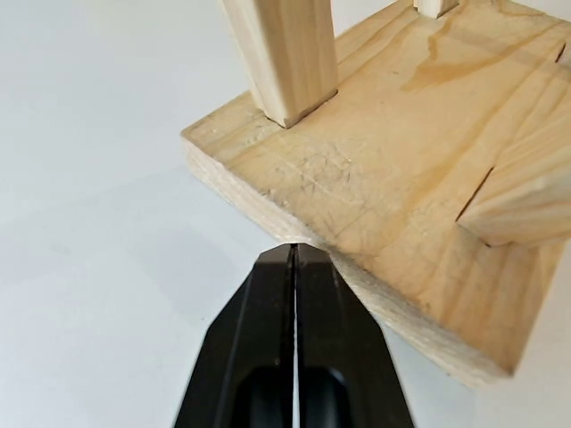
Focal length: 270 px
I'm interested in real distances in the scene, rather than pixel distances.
the spot at pixel (529, 175) ↔ the spot at pixel (245, 155) distance ... 11 cm
the spot at pixel (505, 270) depth from viewpoint ... 9 cm
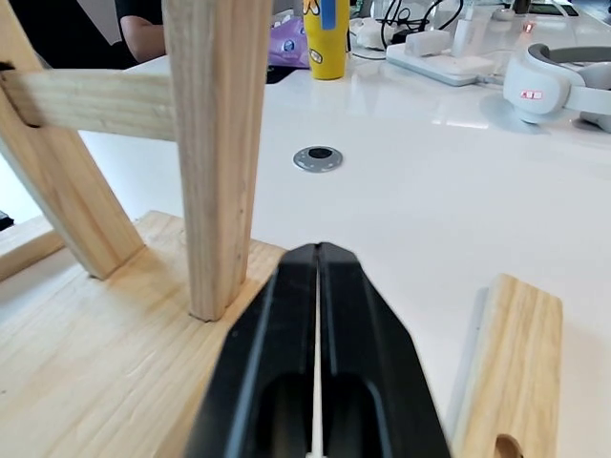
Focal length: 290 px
the spot at pixel (250, 64) ↔ the spot at pixel (189, 349) distance ... 14 cm
the spot at pixel (91, 287) depth from viewpoint ... 19 cm
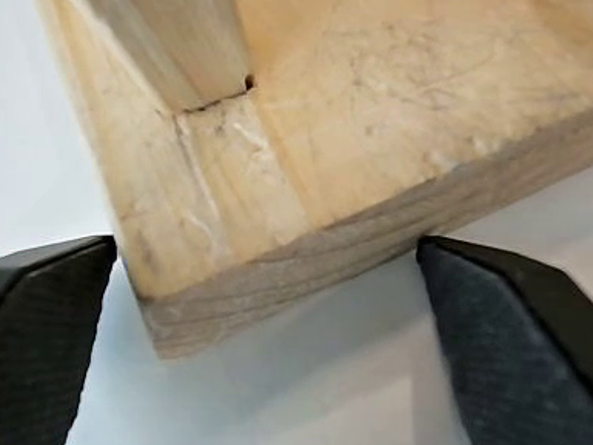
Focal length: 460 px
the spot at pixel (233, 174) ↔ the spot at pixel (197, 274) distance ... 2 cm
the spot at pixel (510, 344) depth from viewpoint ... 7 cm
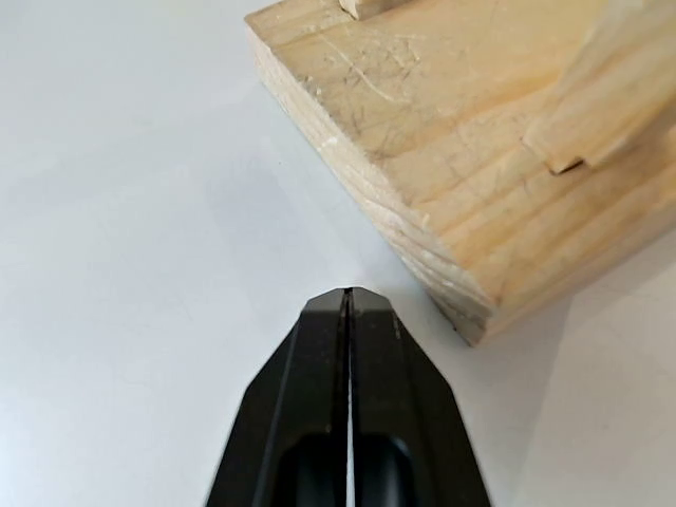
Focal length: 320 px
the spot at pixel (518, 416) ↔ the spot at pixel (299, 319) distance ... 7 cm
the spot at pixel (182, 306) depth from viewpoint ... 11 cm
